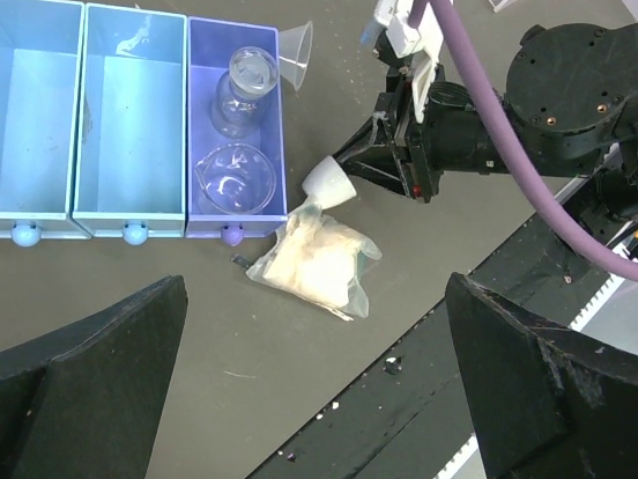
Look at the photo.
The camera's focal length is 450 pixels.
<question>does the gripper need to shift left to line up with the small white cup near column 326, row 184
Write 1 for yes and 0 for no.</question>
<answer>0</answer>
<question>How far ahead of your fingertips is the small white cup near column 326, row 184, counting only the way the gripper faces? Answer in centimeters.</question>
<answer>21.3 centimetres</answer>
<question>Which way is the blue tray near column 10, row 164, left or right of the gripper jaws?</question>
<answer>left</answer>
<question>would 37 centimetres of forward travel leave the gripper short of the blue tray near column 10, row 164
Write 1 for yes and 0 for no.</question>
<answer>0</answer>
